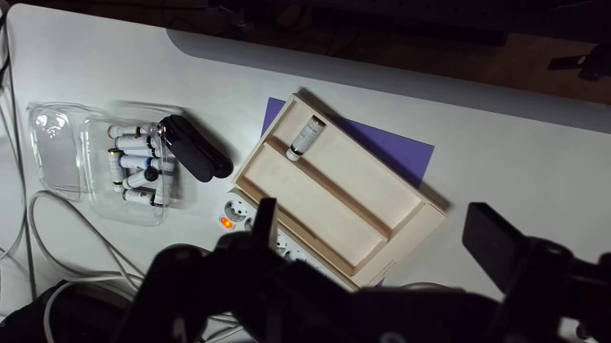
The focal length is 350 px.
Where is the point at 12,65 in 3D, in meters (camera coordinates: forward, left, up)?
(0.631, 0.530, 0.195)

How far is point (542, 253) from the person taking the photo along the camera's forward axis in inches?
4.47

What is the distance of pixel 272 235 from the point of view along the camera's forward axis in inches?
5.35

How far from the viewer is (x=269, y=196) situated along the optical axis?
584 mm

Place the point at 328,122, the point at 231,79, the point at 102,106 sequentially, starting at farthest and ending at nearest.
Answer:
the point at 102,106 > the point at 231,79 > the point at 328,122

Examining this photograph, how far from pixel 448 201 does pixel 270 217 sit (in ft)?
1.458

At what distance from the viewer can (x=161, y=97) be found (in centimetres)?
58.3

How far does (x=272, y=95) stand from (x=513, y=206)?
15.28 inches

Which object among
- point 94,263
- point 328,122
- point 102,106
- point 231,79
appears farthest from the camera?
point 94,263

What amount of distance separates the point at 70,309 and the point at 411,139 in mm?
736

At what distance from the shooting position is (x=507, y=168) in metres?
0.487

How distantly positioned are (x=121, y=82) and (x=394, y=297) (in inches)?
24.82

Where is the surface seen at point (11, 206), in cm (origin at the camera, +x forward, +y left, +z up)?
(73.7, 62.2, -7.1)

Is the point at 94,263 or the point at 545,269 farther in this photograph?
the point at 94,263

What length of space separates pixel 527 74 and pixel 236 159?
108.4 centimetres

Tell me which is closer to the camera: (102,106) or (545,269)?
(545,269)

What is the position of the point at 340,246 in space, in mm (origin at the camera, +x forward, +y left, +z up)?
(580, -55, -122)

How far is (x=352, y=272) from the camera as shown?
0.577 meters

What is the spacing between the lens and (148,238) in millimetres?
681

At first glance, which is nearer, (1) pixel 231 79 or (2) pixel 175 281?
(2) pixel 175 281

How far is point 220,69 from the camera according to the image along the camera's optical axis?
1.788 ft

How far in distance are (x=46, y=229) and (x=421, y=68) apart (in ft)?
3.886

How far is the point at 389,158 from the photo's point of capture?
0.520 metres
